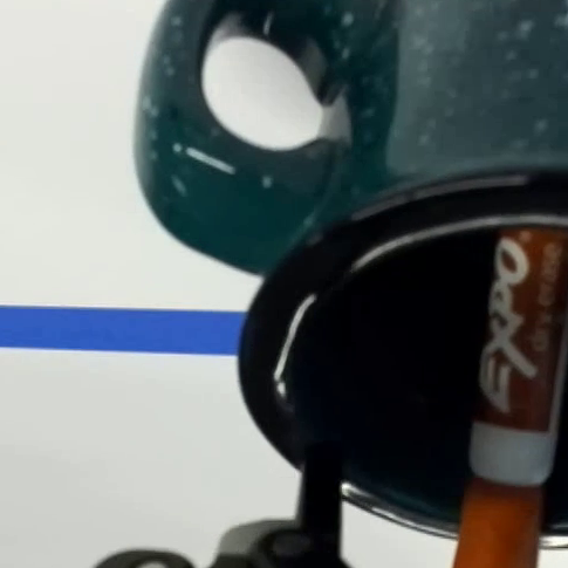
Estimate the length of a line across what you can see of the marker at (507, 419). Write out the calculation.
Real size ≈ 1.6 cm
Edge pixels: (477, 415), (559, 426)
Apparent size = √((559 - 477)² + (426 - 415)²) = 83 px
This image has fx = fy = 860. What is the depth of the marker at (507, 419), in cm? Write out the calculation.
Distance from the camera = focal length × real size / apparent size = 860 × 1.6 / 83 = 16.6 cm
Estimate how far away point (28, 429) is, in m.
0.372
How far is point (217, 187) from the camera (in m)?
0.144
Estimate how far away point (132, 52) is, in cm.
21.3
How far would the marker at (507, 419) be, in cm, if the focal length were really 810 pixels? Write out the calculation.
Distance from the camera = focal length × real size / apparent size = 810 × 1.6 / 83 = 15.6 cm
